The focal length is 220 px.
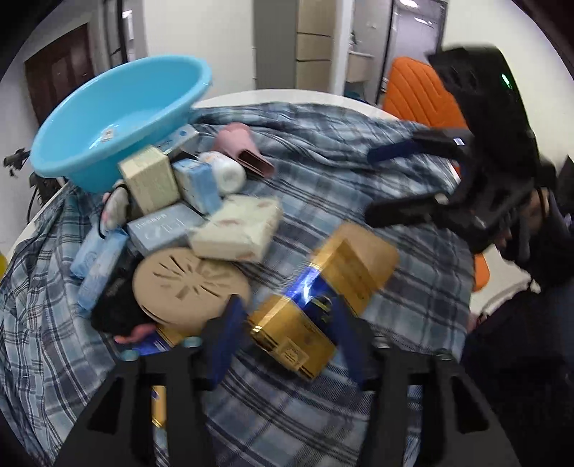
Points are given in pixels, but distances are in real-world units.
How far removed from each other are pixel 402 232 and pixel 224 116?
12.49 inches

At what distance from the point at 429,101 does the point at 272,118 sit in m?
0.525

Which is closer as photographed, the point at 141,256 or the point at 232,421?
the point at 232,421

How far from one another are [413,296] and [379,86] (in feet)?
11.653

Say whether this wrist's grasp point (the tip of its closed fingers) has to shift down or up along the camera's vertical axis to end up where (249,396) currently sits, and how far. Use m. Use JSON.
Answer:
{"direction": "down", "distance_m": 0.067}

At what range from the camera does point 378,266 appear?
0.539 feet

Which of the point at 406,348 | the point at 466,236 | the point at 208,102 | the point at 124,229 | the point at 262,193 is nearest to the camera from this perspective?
the point at 466,236

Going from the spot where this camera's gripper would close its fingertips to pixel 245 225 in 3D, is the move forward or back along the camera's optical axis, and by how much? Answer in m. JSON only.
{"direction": "forward", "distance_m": 0.030}

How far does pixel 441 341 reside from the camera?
0.450ft

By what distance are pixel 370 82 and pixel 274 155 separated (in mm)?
3415

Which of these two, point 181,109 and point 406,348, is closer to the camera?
point 406,348

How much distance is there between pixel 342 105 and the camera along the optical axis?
0.468 meters

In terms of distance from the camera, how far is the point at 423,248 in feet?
0.637

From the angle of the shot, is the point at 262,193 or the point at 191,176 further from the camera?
the point at 262,193

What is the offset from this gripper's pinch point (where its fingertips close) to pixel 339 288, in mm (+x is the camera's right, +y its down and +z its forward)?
(34, -5, 7)

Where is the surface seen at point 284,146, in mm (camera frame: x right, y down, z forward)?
(-3, -125, 267)

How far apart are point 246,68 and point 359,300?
6.821 feet

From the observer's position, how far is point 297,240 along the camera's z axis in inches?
7.85

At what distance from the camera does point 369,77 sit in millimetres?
2401

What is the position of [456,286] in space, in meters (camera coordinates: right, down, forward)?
(0.167, 0.043, 0.166)

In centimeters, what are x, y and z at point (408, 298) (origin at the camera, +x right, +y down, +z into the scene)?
(10.4, 4.8, 16.4)

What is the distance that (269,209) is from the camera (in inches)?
7.30

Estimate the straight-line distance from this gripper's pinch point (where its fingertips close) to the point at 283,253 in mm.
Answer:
66

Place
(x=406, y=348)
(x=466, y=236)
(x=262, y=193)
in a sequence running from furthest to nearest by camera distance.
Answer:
(x=262, y=193)
(x=406, y=348)
(x=466, y=236)

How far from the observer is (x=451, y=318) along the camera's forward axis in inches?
5.82

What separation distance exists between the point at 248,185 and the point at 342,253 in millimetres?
149

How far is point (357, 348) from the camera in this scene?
7.5 cm
